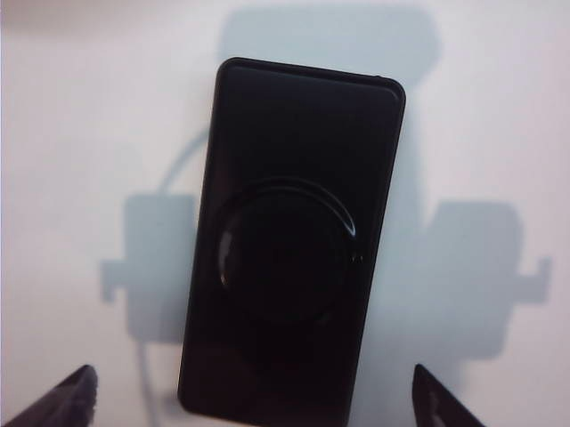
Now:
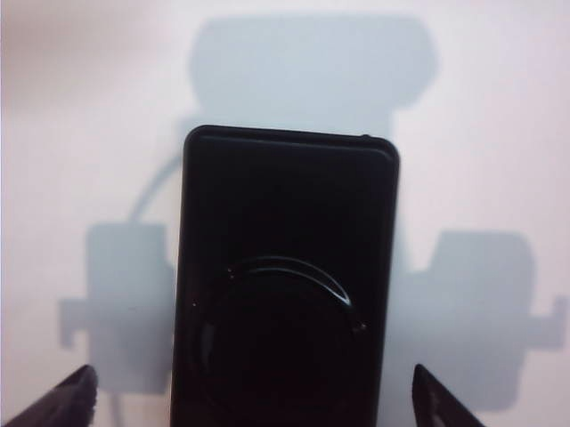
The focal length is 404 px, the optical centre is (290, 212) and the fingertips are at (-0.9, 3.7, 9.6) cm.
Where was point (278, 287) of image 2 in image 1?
[290, 205]
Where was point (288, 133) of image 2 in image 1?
[308, 69]
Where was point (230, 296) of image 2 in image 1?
[246, 211]
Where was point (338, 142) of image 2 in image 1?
[353, 80]
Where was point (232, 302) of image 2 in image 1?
[248, 215]
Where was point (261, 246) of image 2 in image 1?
[277, 168]
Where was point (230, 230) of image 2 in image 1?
[250, 153]
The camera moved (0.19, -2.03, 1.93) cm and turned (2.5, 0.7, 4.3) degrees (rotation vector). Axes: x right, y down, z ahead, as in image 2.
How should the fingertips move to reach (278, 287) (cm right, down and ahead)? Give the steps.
Match in image 1: (290, 205)
Lens distortion: small
Corrected for the turn = (290, 205) rotated by (-2.5, -0.7, -4.3) degrees = (285, 223)
Disparity in y = 223 − 287 = -64 px
Pixels from centre = 223 − 212 = 11 px
Depth = (focal length × move down − pixels from centre × move ahead) / disparity = (404 × (-2.03) − 11 × 1.93) / (-64) = (-820.12 − 21.23) / (-64) = -841.35 / (-64) = 13.1 cm
Right of the camera = (x − centre x) × depth / focal length = (278 − 290) × 13.1 / 404 = -0.4 cm
Down from the camera = (y − centre y) × depth / focal length = (287 − 212) × 13.1 / 404 = 2.4 cm
Offset = (right, down, depth) − fingertips = (-0.4, 2.4, 13.1) − (-0.9, 3.7, 9.6) = (0.5, -1.3, 3.5) cm
Between the fingers? no
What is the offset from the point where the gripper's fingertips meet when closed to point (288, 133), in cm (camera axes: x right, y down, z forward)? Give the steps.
Match in image 1: (308, 69)
Lens distortion: small
Corrected for the turn = (308, 69) rotated by (-2.5, -0.7, -4.3) degrees = (293, 88)
Disparity in y = 88 − 133 = -45 px
Pixels from centre = 88 − 212 = -124 px
Depth = (focal length × move down − pixels from centre × move ahead) / disparity = (404 × (-2.03) − (-124) × 1.93) / (-45) = (-820.12 − (-239.32)) / (-45) = -580.8 / (-45) = 12.9 cm
Right of the camera = (x − centre x) × depth / focal length = (288 − 290) × 12.9 / 404 = -0.1 cm
Down from the camera = (y − centre y) × depth / focal length = (133 − 212) × 12.9 / 404 = -2.5 cm
Offset = (right, down, depth) − fingertips = (-0.1, -2.5, 12.9) − (-0.9, 3.7, 9.6) = (0.8, -6.2, 3.3) cm
Between the fingers? no
